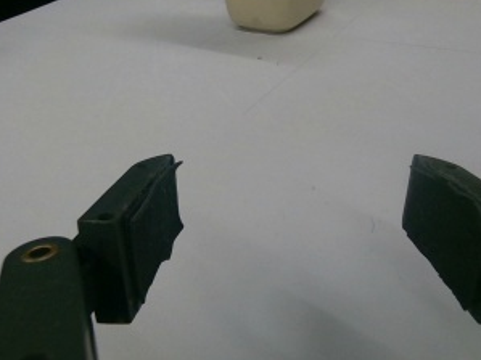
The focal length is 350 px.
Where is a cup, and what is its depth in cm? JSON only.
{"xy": [272, 0], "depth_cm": 30.5}
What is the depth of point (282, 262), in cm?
14.9
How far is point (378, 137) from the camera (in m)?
0.20
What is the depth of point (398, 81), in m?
0.24
